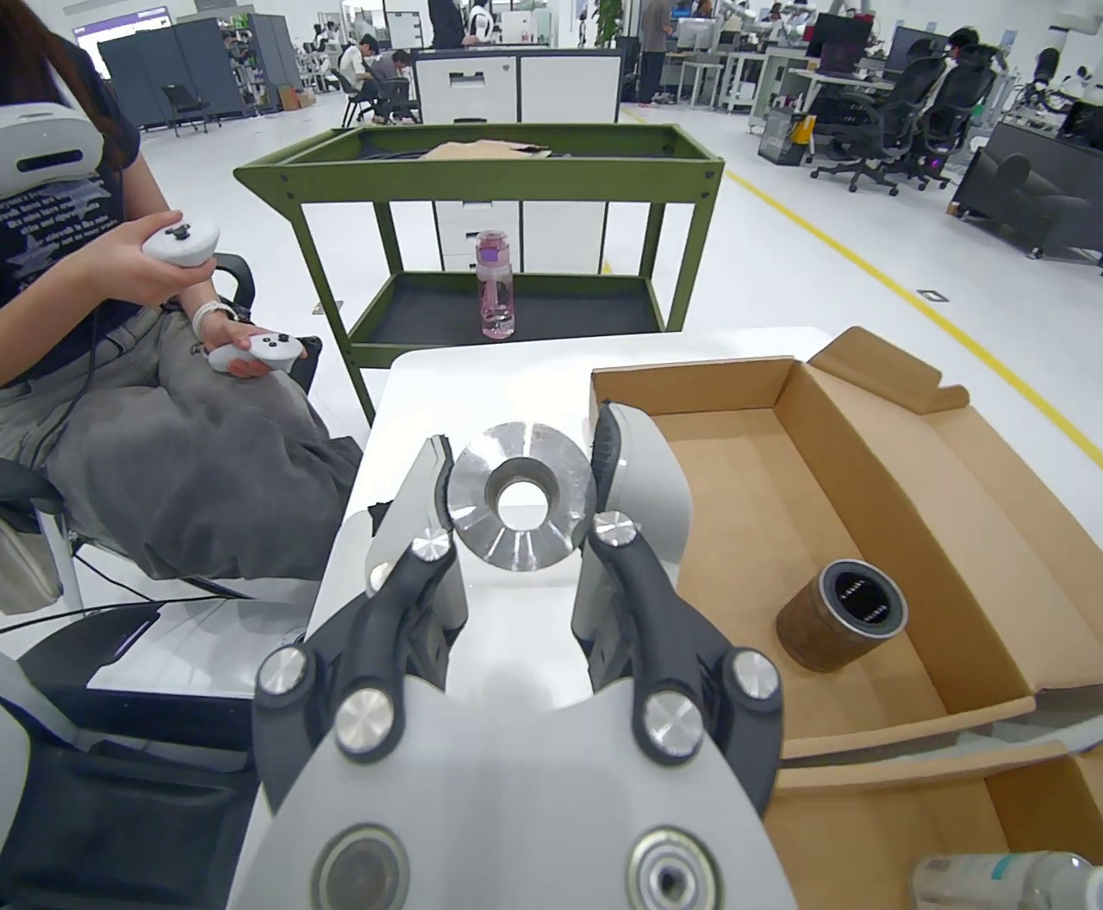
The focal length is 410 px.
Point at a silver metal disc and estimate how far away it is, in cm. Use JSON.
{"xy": [511, 453], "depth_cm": 11.1}
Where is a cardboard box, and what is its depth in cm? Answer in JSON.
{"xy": [844, 453], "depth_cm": 34.9}
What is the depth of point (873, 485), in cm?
31.8
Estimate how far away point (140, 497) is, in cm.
43.0
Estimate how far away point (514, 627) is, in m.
0.31
